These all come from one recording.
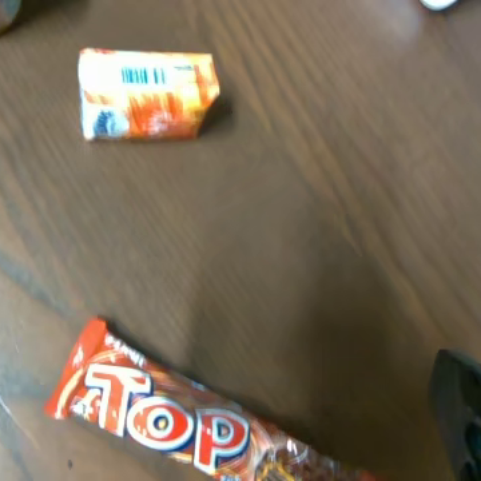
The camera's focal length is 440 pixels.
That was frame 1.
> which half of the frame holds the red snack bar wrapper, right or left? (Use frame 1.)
Left
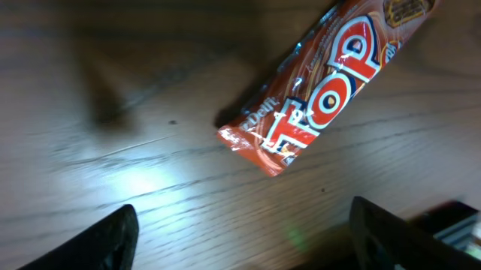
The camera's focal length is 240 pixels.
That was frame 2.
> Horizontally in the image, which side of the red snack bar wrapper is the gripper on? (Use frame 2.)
Left
